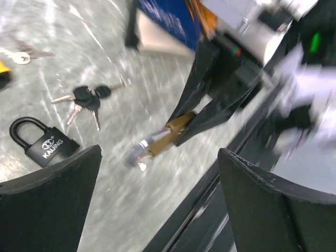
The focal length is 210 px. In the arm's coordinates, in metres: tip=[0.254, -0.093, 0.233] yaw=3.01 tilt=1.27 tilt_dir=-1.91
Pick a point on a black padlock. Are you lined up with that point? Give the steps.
Black padlock: at (43, 142)
Spot straight below the gripper: (87, 175)
Offset right in the picture ~ -0.070 m
Offset up in the picture ~ 0.038 m
Picture right, in the arm's axes = (cos(yaw), sin(yaw)) = (cos(3.01), sin(3.01)) = (-0.991, 0.131)
Picture up, in the arm's axes = (-sin(yaw), cos(yaw)) = (-0.131, -0.991)
Move = offset right * picture right + offset up * picture up = -0.070 * (-0.991, 0.131) + 0.038 * (-0.131, -0.991) = (0.064, -0.047) m
Goal = tip + move = (0.254, -0.093) + (0.064, -0.047) = (0.318, -0.140) m
Distance to move = sqrt(0.064**2 + (-0.047)**2) = 0.079 m
Lined up (within 0.02 m)? 0.079 >= 0.02, so no
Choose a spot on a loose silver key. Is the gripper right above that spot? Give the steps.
Loose silver key: at (22, 55)
Spot straight below the gripper: (87, 175)
Offset right in the picture ~ -0.121 m
Offset up in the picture ~ 0.174 m
Picture right, in the arm's axes = (cos(yaw), sin(yaw)) = (cos(3.01), sin(3.01)) = (-0.991, 0.131)
Picture up, in the arm's axes = (-sin(yaw), cos(yaw)) = (-0.131, -0.991)
Move = offset right * picture right + offset up * picture up = -0.121 * (-0.991, 0.131) + 0.174 * (-0.131, -0.991) = (0.097, -0.188) m
Goal = tip + move = (0.254, -0.093) + (0.097, -0.188) = (0.351, -0.281) m
Distance to move = sqrt(0.097**2 + (-0.188)**2) = 0.212 m
Lined up (within 0.02 m)? 0.212 >= 0.02, so no
